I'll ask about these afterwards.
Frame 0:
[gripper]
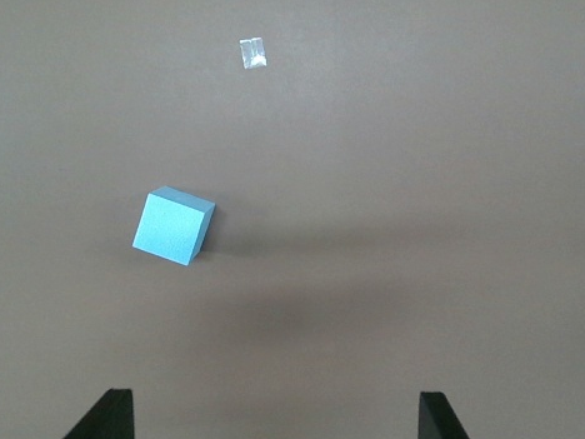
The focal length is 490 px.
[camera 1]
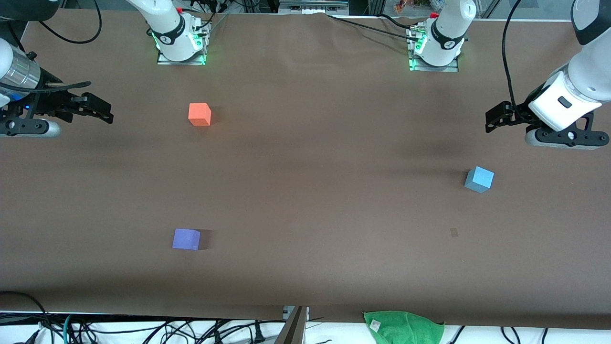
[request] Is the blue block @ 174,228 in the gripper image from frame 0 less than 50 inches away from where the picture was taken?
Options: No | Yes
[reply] Yes
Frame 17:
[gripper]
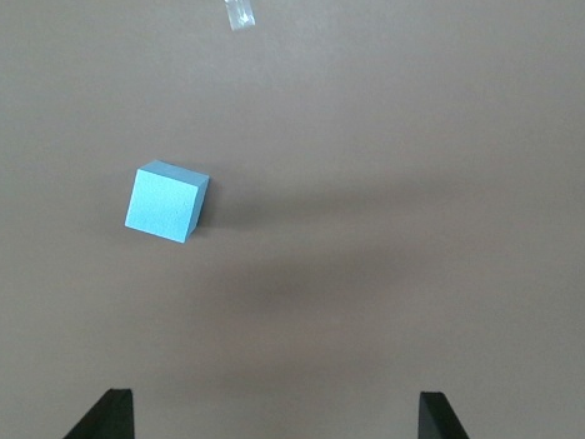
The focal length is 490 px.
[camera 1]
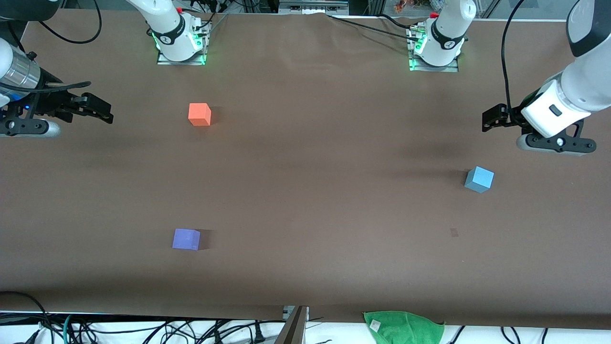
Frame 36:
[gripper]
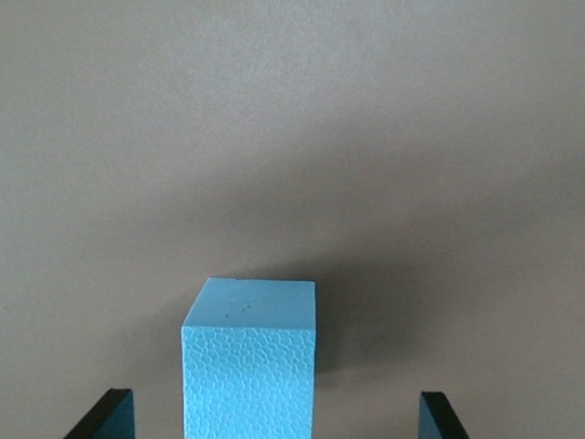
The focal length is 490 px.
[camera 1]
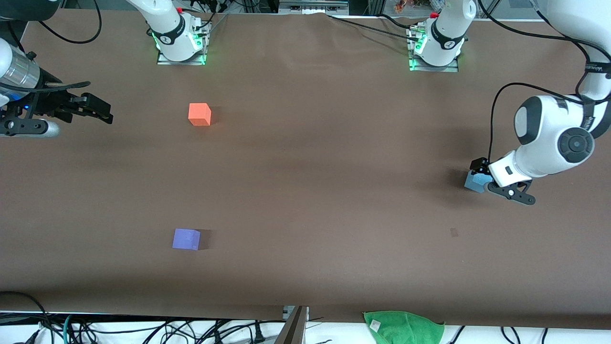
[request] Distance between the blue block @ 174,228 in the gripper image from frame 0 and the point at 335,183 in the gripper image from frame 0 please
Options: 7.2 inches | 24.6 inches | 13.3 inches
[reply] 7.2 inches
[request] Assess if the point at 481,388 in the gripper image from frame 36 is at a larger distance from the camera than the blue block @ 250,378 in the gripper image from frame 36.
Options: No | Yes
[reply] Yes
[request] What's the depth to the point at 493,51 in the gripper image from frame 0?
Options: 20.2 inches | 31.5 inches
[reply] 20.2 inches
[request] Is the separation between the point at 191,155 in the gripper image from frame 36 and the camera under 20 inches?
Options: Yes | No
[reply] Yes
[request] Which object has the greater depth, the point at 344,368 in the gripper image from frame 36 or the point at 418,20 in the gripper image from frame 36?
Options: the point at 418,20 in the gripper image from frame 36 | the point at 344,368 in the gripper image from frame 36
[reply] the point at 344,368 in the gripper image from frame 36
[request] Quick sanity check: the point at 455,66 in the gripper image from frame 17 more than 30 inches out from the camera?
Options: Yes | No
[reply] No
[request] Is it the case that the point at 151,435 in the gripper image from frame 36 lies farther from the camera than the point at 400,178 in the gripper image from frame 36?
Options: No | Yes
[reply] Yes
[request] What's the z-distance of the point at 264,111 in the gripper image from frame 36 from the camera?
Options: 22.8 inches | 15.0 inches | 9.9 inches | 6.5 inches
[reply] 9.9 inches
